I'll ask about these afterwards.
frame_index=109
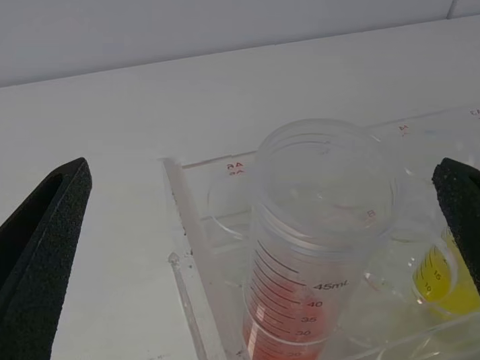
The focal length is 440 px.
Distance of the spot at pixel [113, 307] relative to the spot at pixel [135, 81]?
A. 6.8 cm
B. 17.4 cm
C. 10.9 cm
B
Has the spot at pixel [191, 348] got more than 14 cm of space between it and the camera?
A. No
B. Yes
B
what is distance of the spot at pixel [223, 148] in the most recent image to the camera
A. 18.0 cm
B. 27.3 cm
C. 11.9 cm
B
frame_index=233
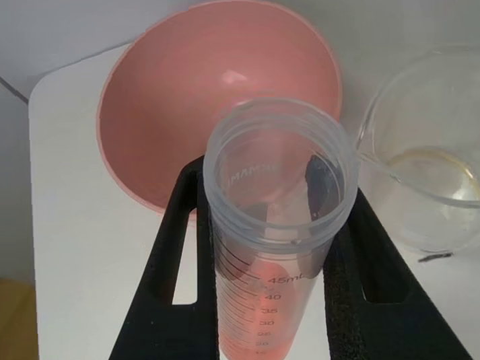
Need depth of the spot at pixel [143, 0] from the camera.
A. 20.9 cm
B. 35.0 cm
B
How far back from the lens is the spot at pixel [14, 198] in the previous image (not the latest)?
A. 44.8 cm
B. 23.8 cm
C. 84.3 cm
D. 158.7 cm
B
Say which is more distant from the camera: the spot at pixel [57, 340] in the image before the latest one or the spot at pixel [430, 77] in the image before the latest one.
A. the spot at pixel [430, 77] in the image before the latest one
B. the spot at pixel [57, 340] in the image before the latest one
A
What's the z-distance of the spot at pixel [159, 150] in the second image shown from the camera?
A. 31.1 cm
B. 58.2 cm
A
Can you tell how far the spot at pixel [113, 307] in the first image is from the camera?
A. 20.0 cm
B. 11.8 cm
A
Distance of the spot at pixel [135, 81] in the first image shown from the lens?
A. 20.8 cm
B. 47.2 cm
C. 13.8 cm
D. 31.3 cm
D
